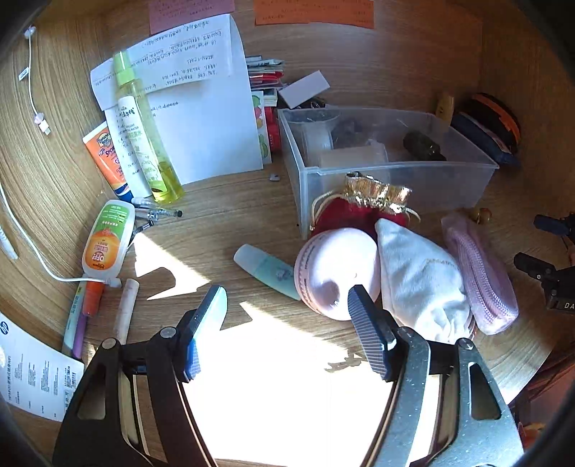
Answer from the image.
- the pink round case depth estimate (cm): 13.1
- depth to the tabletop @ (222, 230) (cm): 22.9
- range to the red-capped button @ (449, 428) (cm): no red-capped button in view
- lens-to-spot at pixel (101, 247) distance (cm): 18.2
